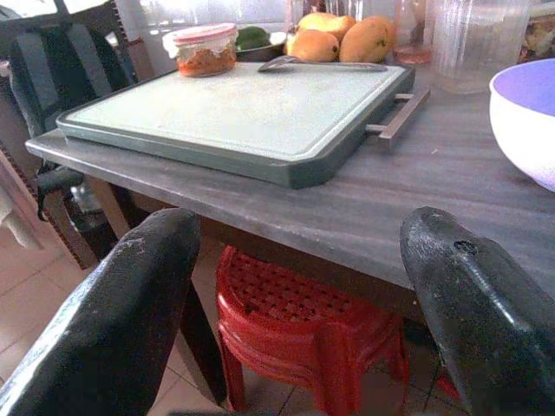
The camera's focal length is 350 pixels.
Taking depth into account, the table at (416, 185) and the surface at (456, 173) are 3 centimetres apart.
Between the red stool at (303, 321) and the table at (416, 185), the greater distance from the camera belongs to the red stool.
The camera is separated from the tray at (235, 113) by 38 centimetres.
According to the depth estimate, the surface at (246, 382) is 88 centimetres from the camera.
